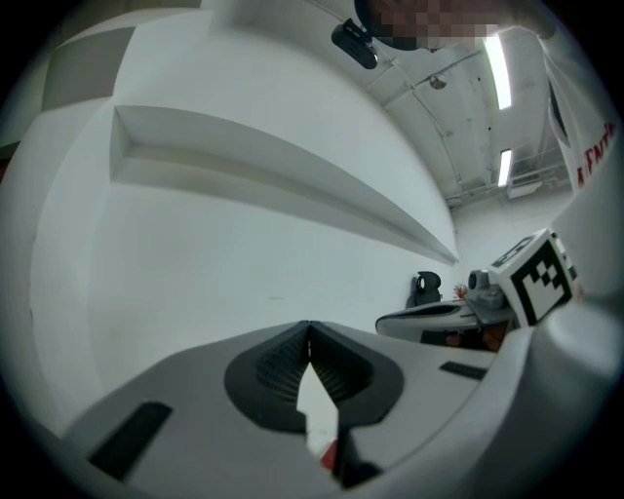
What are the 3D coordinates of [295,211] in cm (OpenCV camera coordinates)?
(-5.9, -13.9, 52.7)

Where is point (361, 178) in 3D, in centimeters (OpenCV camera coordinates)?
(18.9, -27.3, 51.8)

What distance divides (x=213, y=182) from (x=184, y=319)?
1.310ft

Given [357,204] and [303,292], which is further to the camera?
[357,204]

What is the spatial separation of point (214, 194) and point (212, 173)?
0.244 feet

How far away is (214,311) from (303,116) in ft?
2.22

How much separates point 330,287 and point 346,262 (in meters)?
0.14

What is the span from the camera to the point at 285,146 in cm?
37.4

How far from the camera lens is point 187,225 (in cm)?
33.1

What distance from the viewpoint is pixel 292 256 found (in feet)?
1.62

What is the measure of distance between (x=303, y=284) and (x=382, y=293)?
51.2cm

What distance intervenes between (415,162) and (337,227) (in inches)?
54.66

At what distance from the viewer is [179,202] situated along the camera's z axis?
0.32 m

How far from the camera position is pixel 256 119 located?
307 millimetres

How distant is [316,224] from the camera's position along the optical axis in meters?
0.57

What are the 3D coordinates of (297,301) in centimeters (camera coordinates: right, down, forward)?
(-4.8, 17.6, 48.0)

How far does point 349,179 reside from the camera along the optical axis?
0.52m

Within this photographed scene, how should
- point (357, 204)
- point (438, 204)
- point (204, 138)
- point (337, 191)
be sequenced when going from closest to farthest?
point (204, 138) < point (337, 191) < point (357, 204) < point (438, 204)

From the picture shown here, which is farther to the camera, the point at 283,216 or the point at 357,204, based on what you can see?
the point at 357,204

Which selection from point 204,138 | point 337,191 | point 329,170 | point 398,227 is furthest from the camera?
point 398,227

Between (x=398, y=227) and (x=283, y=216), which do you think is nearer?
(x=283, y=216)

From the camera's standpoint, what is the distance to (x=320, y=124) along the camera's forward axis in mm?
445

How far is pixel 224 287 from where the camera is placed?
366 millimetres
